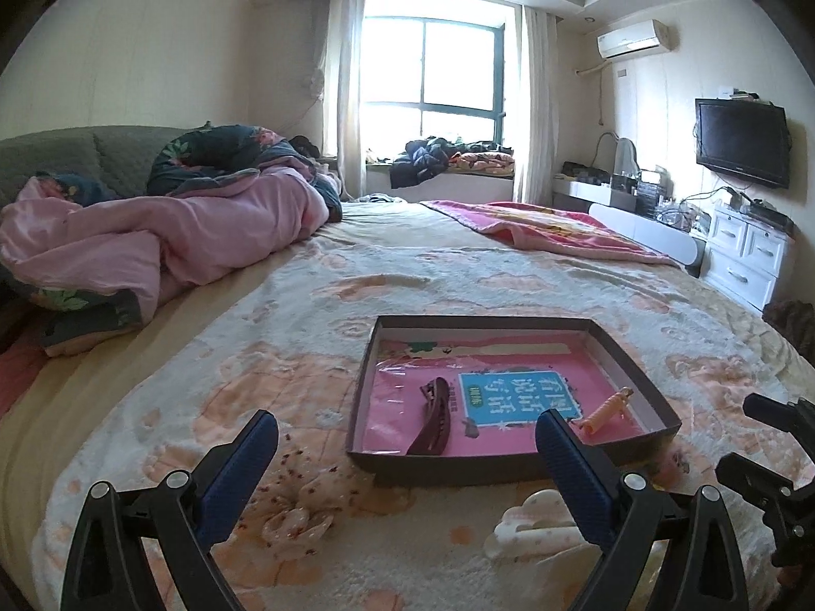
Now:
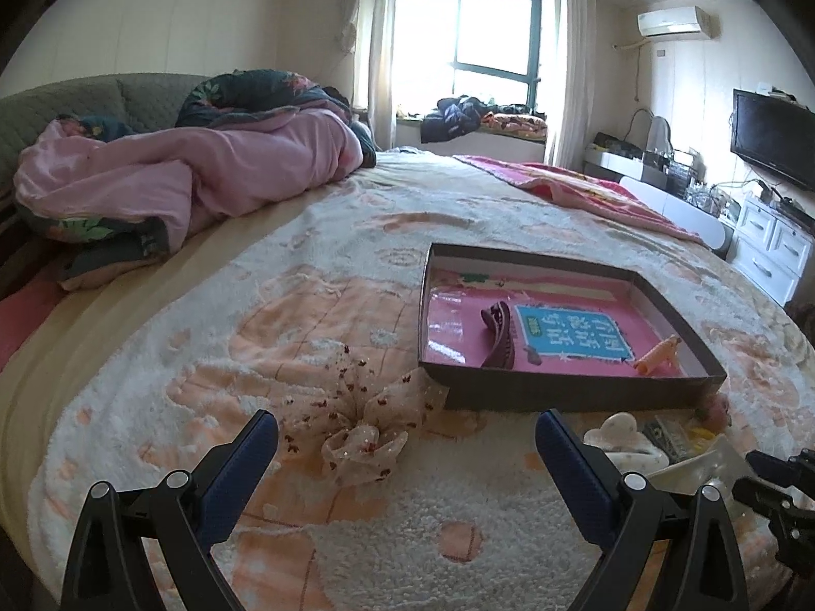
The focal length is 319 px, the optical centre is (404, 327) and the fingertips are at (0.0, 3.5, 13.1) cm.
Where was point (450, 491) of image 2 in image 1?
[377, 563]
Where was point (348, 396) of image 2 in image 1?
[288, 481]
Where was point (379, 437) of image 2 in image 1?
[309, 520]
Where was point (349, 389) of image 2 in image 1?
[289, 474]
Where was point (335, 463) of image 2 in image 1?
[270, 543]
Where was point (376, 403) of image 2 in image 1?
[307, 491]
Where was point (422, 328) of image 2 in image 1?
[355, 415]
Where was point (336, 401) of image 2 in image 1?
[277, 486]
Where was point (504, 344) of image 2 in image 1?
[434, 425]
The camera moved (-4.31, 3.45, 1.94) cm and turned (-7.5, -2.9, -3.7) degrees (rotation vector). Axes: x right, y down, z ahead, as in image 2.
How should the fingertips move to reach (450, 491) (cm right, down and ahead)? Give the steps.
In image 1: (377, 563)
Lens distortion: too large to triangulate
Depth: about 16.0 cm
Right of the camera: about 2.6 cm
Down from the camera: about 9.2 cm
Offset = (right, down, depth) - fingertips = (2.6, 9.2, 16.0) - (0.0, 3.5, 13.1) = (2.6, 5.7, 2.9) cm
Would the fingertips close on that exact spot? no
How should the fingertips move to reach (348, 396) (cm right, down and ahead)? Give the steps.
In image 1: (288, 481)
Lens distortion: too large to triangulate
Depth: about 18.7 cm
Right of the camera: about -3.3 cm
Down from the camera: about 4.2 cm
Offset = (right, down, depth) - fingertips = (-3.3, 4.2, 18.7) - (0.0, 3.5, 13.1) = (-3.3, 0.7, 5.6) cm
Would the fingertips close on that exact spot? no
